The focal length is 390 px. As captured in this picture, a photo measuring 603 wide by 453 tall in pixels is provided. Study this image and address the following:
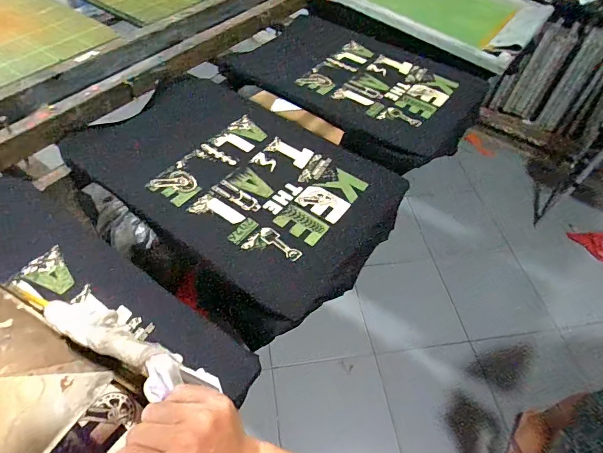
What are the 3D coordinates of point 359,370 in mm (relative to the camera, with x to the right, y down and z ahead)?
(244, 600, 1623)

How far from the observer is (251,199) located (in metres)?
0.76

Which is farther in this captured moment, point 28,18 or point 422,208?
point 422,208

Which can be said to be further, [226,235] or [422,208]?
[422,208]

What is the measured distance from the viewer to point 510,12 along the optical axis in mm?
1308

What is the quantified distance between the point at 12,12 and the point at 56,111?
2.078 ft

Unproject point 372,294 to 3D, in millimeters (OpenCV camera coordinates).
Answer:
(294, 283, 1614)

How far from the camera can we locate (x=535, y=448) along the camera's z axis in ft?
4.05

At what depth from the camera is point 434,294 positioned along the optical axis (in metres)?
1.62

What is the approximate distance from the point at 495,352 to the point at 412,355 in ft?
1.08

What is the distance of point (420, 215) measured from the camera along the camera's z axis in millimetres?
1702

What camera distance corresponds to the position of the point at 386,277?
1622 millimetres

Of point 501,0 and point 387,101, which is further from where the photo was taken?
point 501,0

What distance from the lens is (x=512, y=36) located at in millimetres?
1131

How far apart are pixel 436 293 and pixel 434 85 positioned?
3.012ft

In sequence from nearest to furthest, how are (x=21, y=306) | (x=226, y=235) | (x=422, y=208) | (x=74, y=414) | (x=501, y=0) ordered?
1. (x=74, y=414)
2. (x=21, y=306)
3. (x=226, y=235)
4. (x=501, y=0)
5. (x=422, y=208)

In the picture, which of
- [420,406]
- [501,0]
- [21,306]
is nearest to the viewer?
[21,306]

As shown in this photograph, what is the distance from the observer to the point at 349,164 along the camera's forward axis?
0.86 metres

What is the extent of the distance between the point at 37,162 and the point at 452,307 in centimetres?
147.9

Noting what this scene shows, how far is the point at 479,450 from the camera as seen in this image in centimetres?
136.9

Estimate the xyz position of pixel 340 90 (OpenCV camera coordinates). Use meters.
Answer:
(0.100, -0.349, 1.001)

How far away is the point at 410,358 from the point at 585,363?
58.8 cm

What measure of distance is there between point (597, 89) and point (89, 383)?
7.596 ft
